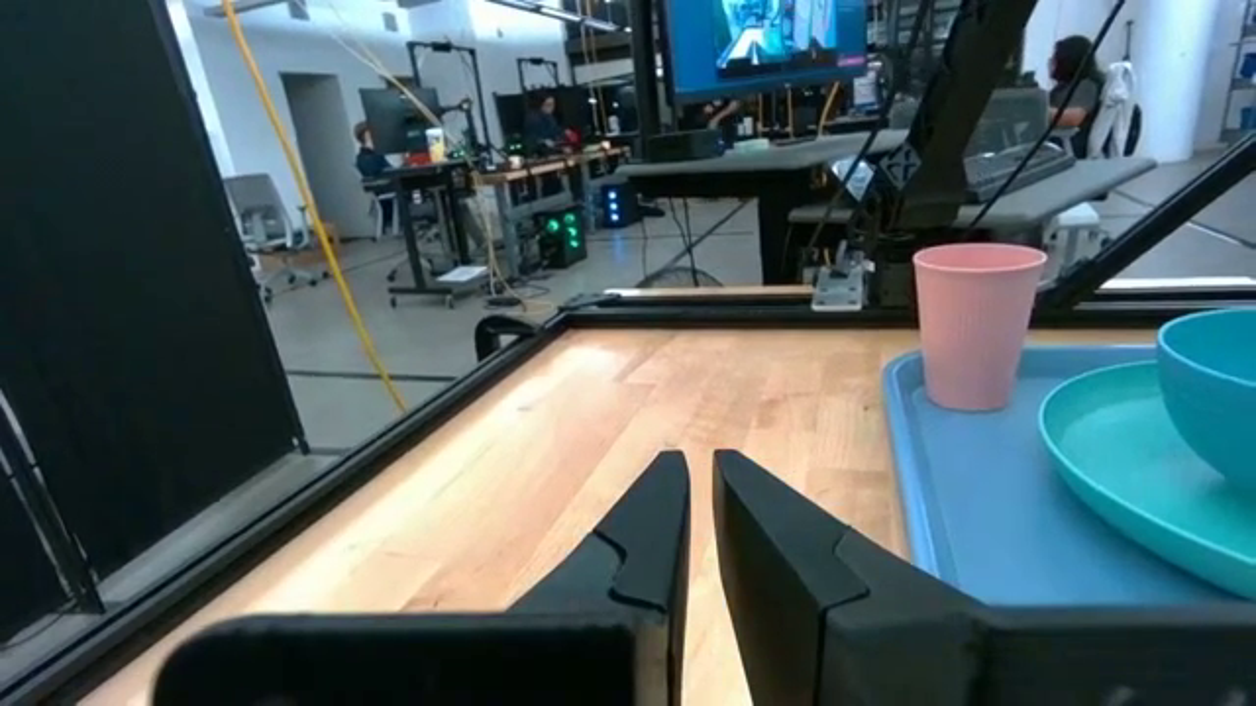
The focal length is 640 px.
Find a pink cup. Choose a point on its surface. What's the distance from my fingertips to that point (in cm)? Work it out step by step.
Where the fingertips would meet: pixel (692, 470), depth ≈ 11.0 cm
Pink cup: pixel (976, 322), depth ≈ 42.9 cm
Forward = object depth - fingertip depth = 42.9 - 11.0 = 31.9 cm
Right of the fingertips ≈ 22.3 cm
Down from the fingertips ≈ -4.4 cm
Straight-line distance = sqrt(forward^2 + right^2 + down^2) = sqrt(31.9^2 + 22.3^2 + (-4.4)^2) = 39.2 cm
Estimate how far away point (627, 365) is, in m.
0.64
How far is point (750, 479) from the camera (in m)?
0.09
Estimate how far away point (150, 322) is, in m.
2.03
